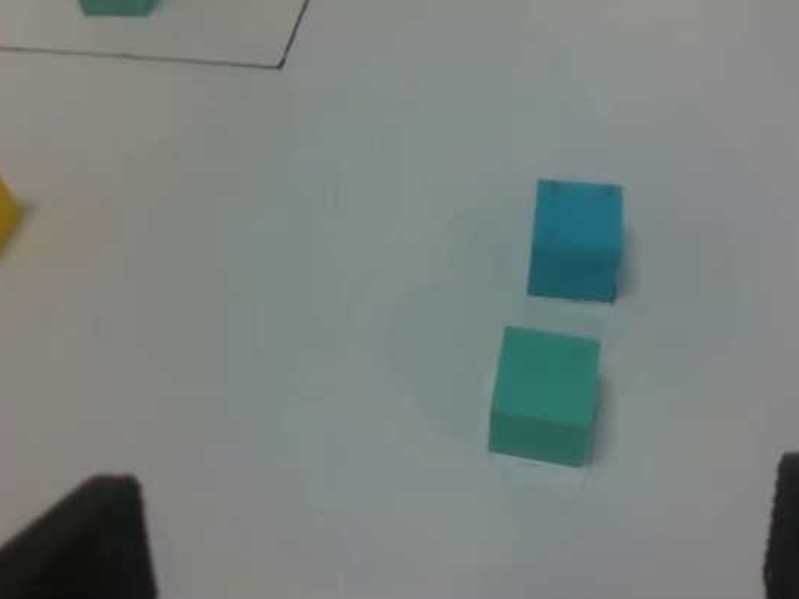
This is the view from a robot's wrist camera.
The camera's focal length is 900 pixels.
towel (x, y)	not found
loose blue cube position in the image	<578, 236>
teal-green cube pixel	<545, 394>
